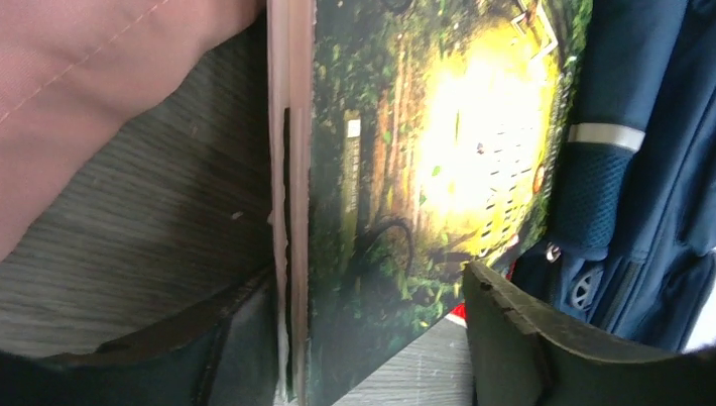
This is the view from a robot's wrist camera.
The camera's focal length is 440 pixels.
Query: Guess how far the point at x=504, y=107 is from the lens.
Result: 7in.
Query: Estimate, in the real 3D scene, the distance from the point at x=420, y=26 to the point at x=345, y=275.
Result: 3in.
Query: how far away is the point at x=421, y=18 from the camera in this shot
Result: 5in.
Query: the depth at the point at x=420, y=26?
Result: 5in.
